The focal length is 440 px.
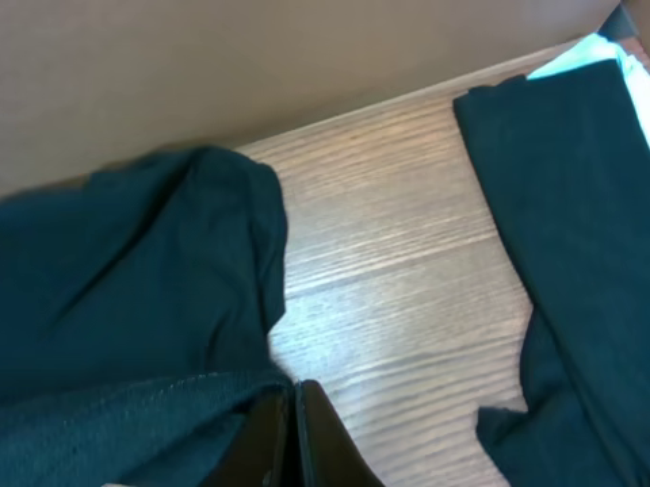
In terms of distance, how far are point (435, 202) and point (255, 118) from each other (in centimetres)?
20.1

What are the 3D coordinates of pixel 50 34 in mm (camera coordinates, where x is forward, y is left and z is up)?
(271, 179, 137)

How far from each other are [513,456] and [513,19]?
39.6 cm

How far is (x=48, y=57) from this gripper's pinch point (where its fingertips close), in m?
0.31

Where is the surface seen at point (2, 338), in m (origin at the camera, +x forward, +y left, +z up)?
(0.389, 0.305, -0.090)

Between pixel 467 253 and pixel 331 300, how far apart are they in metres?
0.14

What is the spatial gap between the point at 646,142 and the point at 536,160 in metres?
0.10

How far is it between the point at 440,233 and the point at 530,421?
0.18m

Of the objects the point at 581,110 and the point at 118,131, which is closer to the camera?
the point at 118,131

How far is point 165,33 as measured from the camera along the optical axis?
11.97 inches

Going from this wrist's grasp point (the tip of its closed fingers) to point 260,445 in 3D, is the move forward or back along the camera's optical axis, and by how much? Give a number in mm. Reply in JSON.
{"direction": "back", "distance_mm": 31}

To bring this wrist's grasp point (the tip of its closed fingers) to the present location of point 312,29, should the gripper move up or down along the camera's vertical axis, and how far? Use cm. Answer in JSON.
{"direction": "up", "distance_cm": 20.7}

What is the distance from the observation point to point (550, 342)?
15.42 inches

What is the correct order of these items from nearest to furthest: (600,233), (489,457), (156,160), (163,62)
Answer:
(163,62) < (489,457) < (600,233) < (156,160)

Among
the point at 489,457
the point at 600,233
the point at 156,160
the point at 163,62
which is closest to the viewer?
the point at 163,62

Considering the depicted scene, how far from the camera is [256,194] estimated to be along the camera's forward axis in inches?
17.10

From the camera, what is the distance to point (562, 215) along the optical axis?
16.56 inches

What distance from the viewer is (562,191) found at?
42.7 centimetres

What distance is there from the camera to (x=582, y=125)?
440 mm

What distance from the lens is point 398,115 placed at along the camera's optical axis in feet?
1.56

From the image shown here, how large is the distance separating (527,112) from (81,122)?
0.42 metres

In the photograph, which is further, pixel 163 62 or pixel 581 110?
pixel 581 110

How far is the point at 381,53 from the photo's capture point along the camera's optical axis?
1.338 feet

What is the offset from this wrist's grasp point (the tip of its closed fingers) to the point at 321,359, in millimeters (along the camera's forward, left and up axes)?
(308, -4, -71)

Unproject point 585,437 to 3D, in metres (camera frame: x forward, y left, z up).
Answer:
(0.364, -0.206, -0.155)

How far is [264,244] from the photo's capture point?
1.385ft
